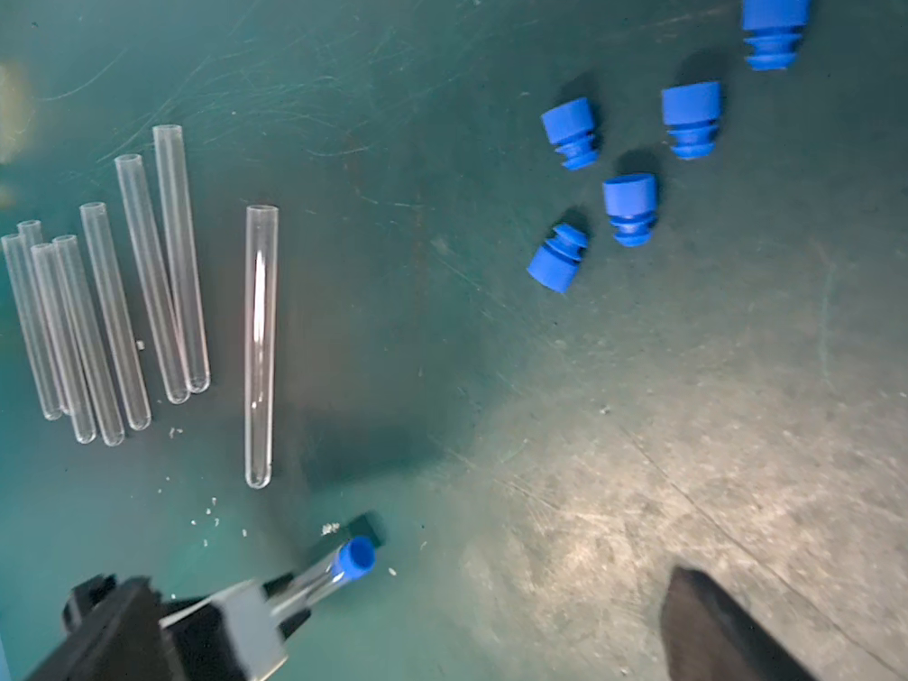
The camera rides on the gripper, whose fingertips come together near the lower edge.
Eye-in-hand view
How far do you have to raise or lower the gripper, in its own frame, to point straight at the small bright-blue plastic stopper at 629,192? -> Move 2.2 centimeters up.
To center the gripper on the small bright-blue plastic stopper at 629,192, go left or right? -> Pretty sure it's right.
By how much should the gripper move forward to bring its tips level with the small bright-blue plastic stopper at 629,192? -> 12.2 centimeters ahead.
